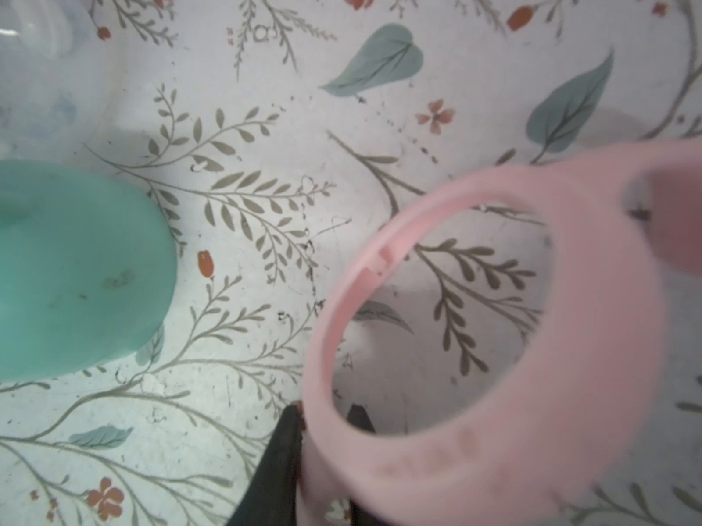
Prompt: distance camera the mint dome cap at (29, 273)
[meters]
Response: Estimated at 0.066 m.

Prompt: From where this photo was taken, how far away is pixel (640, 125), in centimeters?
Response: Approximately 9.5 cm.

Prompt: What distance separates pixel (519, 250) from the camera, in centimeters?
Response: It's about 9.7 cm away.

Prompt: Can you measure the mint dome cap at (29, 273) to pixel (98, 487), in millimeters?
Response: 90 mm or so.

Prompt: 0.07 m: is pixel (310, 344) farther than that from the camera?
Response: yes

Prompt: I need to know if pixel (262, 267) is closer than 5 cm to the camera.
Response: no

